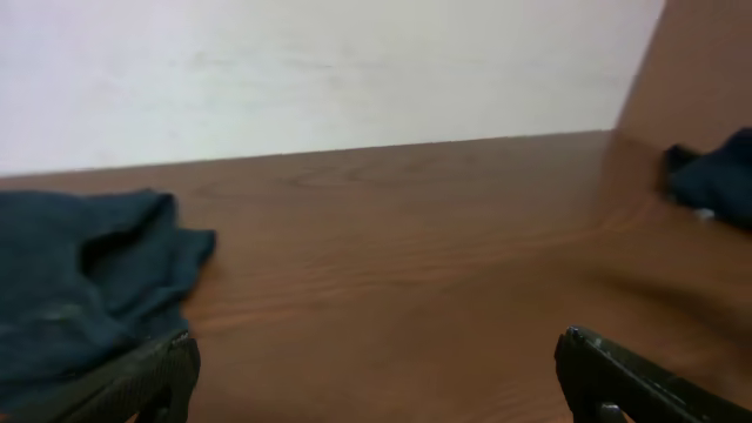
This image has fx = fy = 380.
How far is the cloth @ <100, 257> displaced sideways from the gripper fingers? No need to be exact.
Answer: Something like 8 inches to the left.
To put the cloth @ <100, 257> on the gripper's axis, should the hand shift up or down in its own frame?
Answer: The gripper should go down.
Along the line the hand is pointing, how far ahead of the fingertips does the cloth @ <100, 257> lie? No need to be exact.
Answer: Approx. 7 inches.
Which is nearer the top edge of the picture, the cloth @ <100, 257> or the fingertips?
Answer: The cloth @ <100, 257> is closer to the top edge than the fingertips.
